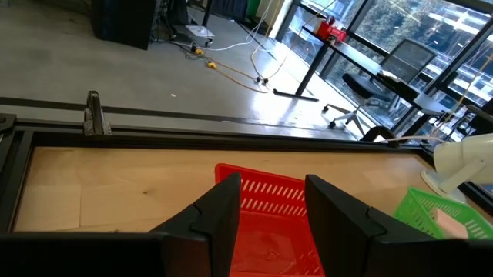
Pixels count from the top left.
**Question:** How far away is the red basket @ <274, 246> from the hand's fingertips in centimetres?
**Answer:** 19.2

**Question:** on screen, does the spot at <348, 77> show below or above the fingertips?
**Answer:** above

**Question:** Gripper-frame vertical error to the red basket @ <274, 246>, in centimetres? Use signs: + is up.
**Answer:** -14.8

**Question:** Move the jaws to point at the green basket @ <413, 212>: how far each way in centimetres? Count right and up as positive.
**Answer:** 23.8, -17.4

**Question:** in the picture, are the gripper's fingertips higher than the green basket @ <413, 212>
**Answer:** yes

